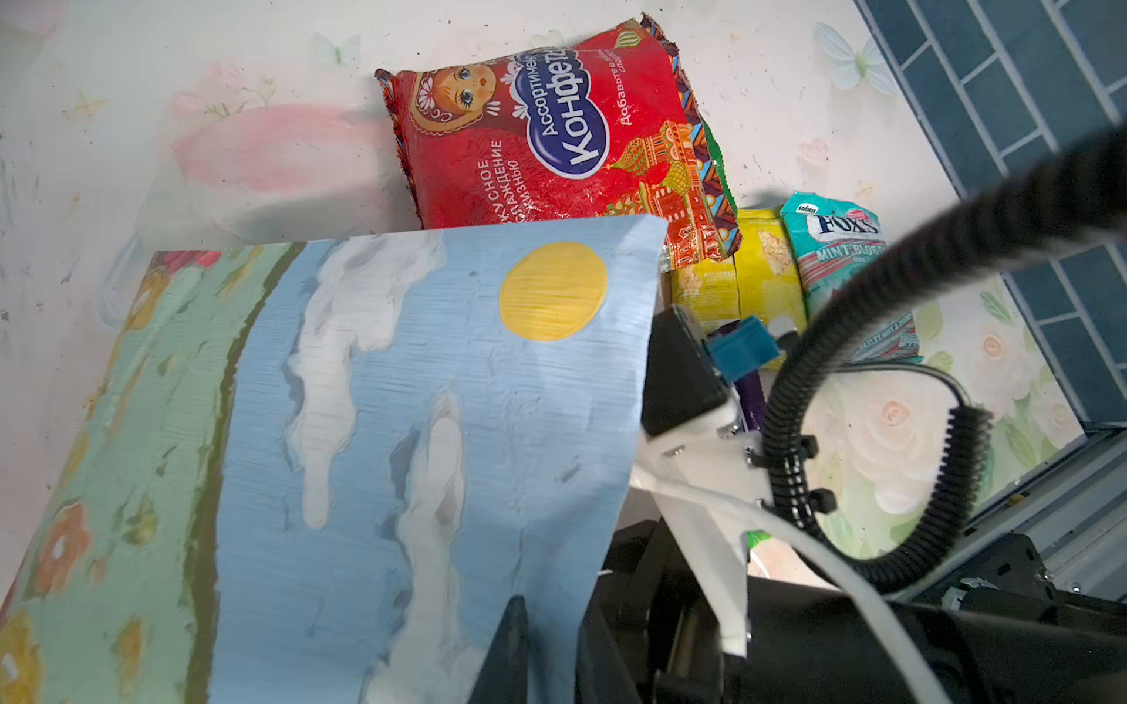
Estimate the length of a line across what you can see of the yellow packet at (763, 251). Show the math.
Actual size ≈ 10.3 cm
Edge pixels: (757, 209), (773, 319)
Apparent size = sqrt((773 - 757)^2 + (319 - 209)^2) = 111 px
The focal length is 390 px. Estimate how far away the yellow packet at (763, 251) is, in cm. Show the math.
Distance from the camera = focal length * actual size / apparent size = 390 * 10.3 / 111 = 36.2 cm
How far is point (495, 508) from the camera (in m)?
0.096
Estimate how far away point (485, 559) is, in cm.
9.3
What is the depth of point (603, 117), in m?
0.286
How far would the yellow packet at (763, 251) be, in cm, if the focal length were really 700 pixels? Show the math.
Distance from the camera = focal length * actual size / apparent size = 700 * 10.3 / 111 = 65.0 cm
